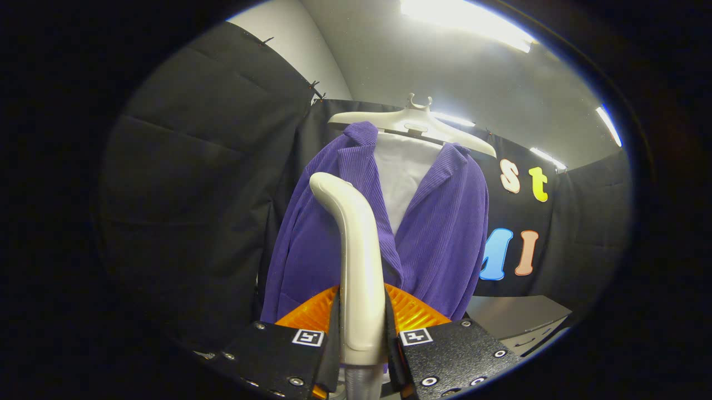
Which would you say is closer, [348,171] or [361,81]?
[348,171]

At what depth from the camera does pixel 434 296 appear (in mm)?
243

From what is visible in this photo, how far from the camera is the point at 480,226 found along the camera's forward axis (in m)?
0.265

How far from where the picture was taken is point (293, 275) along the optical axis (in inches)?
10.69

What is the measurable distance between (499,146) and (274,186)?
1361 millimetres

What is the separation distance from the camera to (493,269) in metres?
0.677

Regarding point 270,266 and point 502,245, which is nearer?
point 270,266

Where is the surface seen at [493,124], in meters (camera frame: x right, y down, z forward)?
(2.367, -1.716, 2.299)

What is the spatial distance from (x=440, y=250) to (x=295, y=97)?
116.7 cm

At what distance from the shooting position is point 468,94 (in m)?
1.897

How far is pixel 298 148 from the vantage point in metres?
0.875

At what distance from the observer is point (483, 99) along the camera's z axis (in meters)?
1.827

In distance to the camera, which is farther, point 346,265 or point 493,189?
point 493,189

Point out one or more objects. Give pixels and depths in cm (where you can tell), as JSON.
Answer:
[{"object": "white shirt", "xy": [402, 172], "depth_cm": 30.4}, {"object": "steamer handle", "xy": [358, 260], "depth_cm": 12.2}, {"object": "pale hanger", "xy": [415, 123]}]

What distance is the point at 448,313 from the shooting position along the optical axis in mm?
242

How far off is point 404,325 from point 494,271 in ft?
3.014

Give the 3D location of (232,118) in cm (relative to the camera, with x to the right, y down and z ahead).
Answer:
(-53.0, -41.9, 52.2)

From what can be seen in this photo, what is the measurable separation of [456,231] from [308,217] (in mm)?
241
